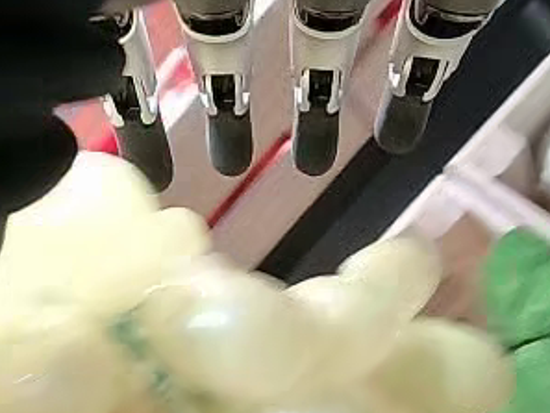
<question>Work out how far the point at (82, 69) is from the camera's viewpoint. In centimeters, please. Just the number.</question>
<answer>6.3</answer>
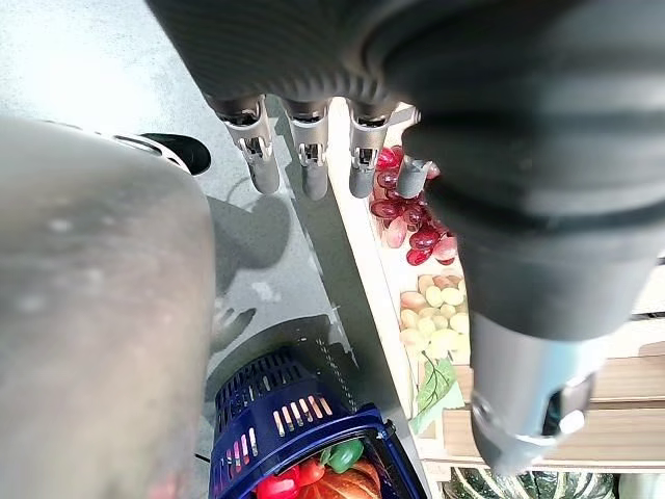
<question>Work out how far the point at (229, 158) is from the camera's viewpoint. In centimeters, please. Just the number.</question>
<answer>66.0</answer>
